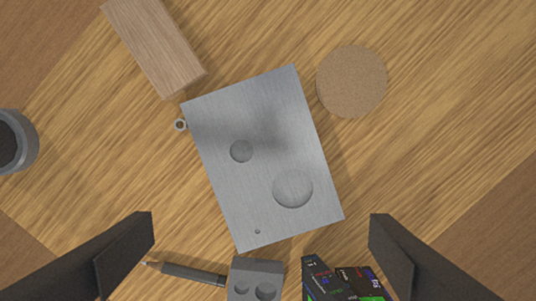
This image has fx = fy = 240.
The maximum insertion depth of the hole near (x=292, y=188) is 0.9 centimeters.
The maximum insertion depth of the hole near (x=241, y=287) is 0.4 centimeters.
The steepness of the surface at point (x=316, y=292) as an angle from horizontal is 73°.
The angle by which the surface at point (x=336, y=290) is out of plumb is 0°.
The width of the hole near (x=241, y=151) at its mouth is 3.0 centimeters.
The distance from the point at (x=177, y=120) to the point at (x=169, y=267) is 20.6 centimeters.
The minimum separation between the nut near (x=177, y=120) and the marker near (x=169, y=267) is 18.8 centimeters.
